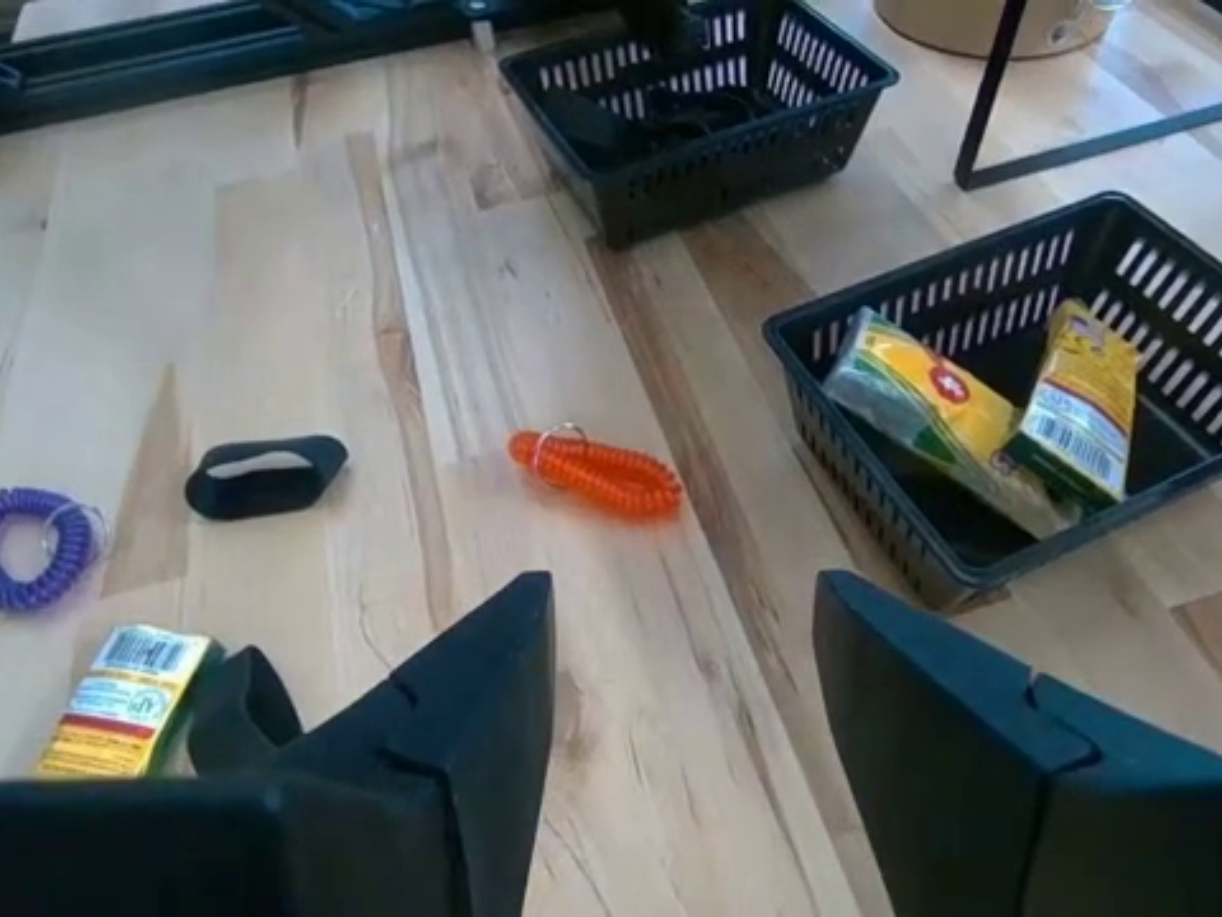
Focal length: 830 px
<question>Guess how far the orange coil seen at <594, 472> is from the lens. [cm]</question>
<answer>approx. 30.0 centimetres</answer>
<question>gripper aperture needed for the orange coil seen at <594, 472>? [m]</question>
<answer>approx. 0.024 metres</answer>
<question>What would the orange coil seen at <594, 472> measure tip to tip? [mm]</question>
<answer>approx. 68 millimetres</answer>
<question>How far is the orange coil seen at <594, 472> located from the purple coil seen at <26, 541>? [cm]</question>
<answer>approx. 21.6 centimetres</answer>
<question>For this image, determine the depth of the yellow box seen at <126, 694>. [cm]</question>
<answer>approx. 25.3 centimetres</answer>
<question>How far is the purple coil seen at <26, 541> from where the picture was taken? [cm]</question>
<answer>approx. 30.9 centimetres</answer>
